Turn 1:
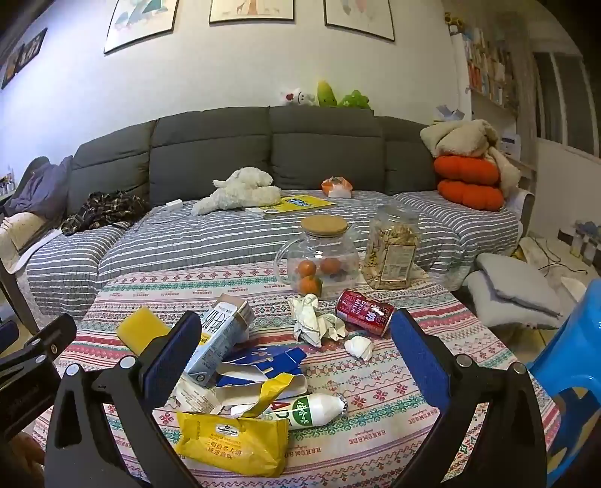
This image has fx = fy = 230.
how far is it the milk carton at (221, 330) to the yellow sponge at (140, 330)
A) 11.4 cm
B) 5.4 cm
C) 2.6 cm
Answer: A)
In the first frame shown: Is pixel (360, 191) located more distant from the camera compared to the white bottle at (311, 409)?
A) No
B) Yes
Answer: B)
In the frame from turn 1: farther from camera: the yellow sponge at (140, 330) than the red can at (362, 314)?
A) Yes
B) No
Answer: B)
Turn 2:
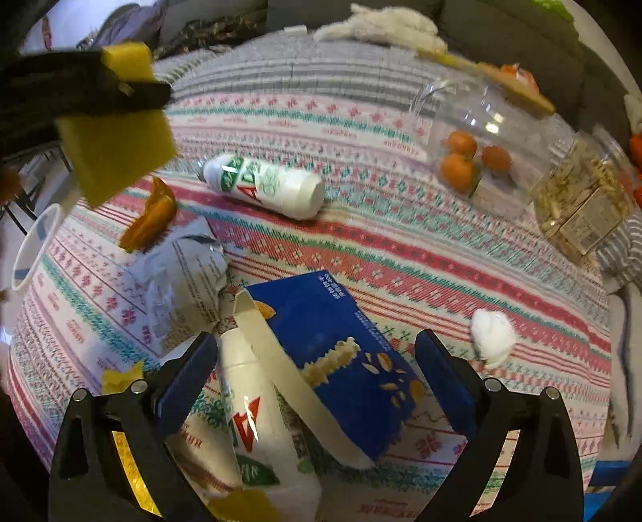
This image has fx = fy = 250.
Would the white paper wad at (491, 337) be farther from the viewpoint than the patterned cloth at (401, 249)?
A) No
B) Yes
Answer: A)
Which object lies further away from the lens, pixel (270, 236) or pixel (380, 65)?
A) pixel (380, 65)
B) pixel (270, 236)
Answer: A)
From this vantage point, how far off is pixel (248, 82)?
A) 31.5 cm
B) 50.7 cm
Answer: A)
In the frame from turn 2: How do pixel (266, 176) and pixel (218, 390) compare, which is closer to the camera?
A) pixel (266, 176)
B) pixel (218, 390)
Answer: B)
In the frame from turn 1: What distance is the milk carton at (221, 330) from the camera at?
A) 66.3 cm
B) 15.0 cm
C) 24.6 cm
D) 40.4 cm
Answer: C)
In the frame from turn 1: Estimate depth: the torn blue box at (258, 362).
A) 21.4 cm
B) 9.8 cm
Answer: A)
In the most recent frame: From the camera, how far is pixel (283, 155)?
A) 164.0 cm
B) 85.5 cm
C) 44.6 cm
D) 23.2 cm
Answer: D)
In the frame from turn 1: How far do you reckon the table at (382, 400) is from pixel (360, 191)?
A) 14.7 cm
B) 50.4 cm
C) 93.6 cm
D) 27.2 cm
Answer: C)
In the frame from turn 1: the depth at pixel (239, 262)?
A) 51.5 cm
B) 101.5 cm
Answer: A)
